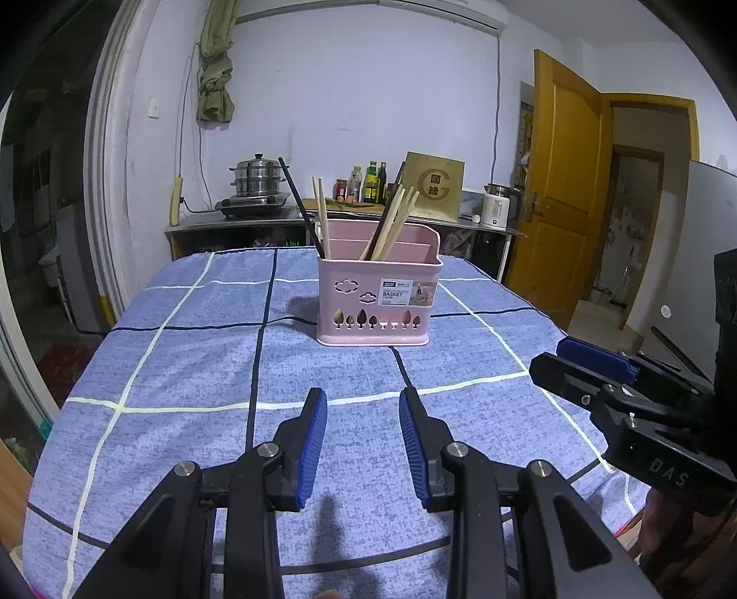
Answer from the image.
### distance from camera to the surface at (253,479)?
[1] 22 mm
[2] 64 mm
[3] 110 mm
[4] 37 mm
2

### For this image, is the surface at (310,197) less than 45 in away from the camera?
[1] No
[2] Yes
1

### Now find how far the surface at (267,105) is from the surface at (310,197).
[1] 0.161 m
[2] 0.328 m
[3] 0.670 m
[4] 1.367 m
3

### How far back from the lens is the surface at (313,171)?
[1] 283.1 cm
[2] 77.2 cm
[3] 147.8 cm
3

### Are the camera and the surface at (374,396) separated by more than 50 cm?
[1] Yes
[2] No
2

